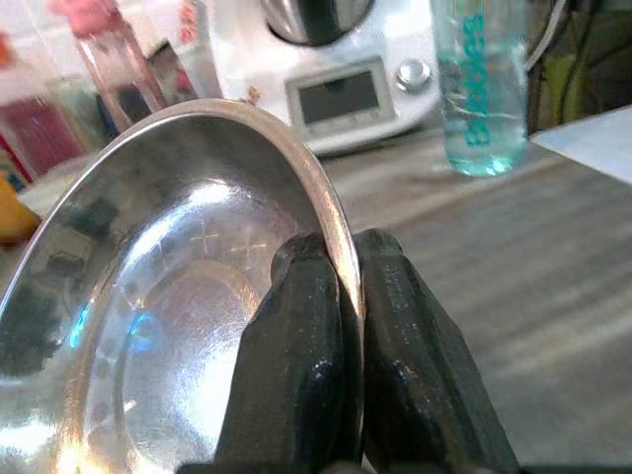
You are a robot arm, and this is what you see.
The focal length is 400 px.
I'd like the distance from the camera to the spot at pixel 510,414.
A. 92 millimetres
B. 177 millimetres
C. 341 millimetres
B. 177 millimetres
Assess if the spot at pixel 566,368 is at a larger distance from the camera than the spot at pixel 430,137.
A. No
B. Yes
A. No
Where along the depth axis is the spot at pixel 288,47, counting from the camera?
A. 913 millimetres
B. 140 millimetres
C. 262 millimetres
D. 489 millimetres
D. 489 millimetres
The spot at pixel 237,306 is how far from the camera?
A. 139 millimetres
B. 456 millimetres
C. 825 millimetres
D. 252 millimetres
A. 139 millimetres
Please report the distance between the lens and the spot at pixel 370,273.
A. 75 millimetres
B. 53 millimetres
A. 75 millimetres
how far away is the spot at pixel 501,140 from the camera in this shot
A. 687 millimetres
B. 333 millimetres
B. 333 millimetres
